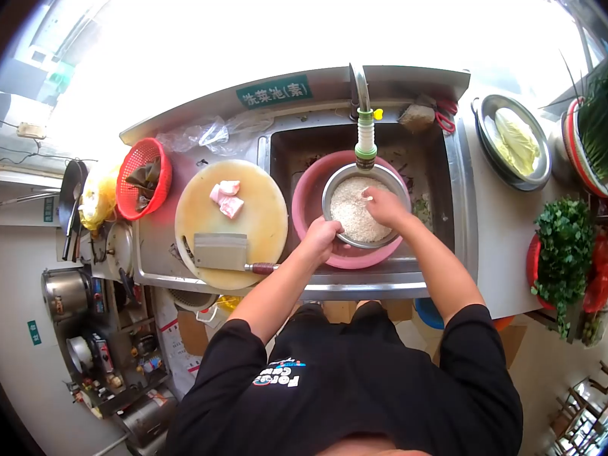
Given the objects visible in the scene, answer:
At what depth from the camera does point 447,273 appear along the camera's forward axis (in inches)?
12.92

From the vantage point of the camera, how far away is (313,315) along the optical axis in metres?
0.735

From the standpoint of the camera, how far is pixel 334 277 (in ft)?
2.138

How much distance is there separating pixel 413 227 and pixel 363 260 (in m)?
0.296

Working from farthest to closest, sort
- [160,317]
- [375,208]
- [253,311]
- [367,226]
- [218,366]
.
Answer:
[160,317]
[367,226]
[375,208]
[253,311]
[218,366]

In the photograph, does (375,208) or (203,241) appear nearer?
(375,208)

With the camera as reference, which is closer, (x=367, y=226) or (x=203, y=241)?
(x=367, y=226)

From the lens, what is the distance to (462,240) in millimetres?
524

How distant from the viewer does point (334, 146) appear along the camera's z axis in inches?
40.94

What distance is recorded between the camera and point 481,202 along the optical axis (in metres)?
0.508

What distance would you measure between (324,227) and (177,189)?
0.565m

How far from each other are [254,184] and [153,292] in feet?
5.472

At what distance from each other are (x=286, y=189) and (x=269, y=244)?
10.60 inches

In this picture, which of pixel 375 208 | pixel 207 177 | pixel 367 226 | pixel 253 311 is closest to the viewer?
pixel 253 311

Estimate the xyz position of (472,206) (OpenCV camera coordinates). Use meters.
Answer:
(0.454, -0.061, 0.514)

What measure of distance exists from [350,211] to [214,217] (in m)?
0.378

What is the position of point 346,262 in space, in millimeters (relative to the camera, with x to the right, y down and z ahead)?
(124, 101, 682)

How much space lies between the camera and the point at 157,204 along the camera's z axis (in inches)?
25.67

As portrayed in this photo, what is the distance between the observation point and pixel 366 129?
370 mm

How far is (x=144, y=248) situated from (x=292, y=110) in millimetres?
714

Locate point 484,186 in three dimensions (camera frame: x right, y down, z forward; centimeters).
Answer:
(50.0, -11.9, 50.6)

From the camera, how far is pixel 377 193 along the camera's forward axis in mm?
484
